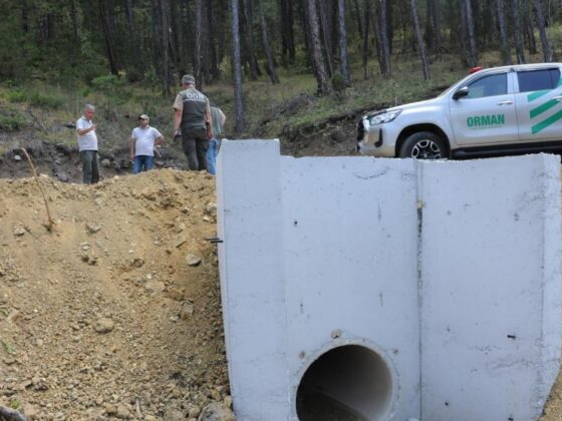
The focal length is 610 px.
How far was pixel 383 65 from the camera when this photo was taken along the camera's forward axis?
85.9ft

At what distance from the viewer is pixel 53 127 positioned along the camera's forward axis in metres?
17.7

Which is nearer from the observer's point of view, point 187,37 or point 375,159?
point 375,159

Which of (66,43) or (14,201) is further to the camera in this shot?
(66,43)

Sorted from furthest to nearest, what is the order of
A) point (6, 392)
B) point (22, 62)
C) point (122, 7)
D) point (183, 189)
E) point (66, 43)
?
point (122, 7) → point (66, 43) → point (22, 62) → point (183, 189) → point (6, 392)

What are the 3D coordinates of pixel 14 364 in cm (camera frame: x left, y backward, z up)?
(237, -553, -137)

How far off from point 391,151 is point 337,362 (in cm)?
330

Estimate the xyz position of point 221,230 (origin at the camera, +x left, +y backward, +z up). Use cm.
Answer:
(55, -569, -18)

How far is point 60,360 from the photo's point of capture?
5702mm

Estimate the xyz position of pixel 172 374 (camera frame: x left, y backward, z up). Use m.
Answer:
(1.03, -5.79, -1.55)

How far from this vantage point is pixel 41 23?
30.7 meters

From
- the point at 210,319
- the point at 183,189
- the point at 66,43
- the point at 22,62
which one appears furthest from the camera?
the point at 66,43

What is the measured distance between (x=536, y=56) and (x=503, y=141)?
68.6 feet

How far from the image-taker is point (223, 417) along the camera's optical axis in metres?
5.17

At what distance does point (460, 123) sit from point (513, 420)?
469 cm

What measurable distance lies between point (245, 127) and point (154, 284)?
585 inches

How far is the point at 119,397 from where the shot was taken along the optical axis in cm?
544

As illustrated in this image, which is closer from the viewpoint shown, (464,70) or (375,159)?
(375,159)

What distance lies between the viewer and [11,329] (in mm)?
5842

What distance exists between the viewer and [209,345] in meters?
6.16

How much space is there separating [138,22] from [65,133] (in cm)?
1980

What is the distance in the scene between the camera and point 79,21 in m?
33.1

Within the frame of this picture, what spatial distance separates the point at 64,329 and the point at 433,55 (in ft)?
93.4
